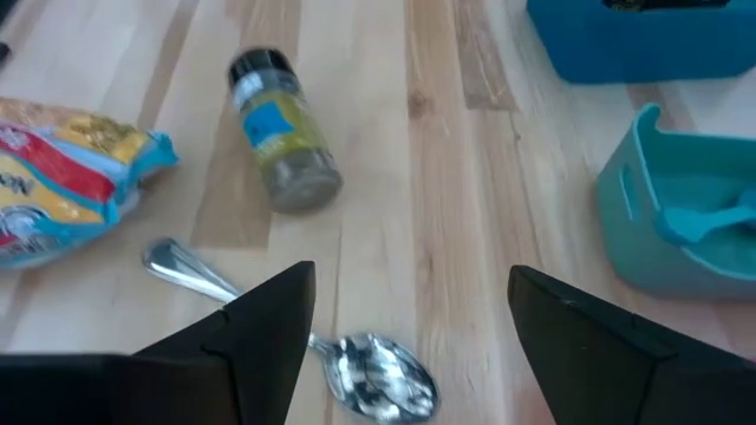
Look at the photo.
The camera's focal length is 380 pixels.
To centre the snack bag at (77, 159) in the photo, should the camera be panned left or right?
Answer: left
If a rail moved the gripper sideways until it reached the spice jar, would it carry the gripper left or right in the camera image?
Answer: left
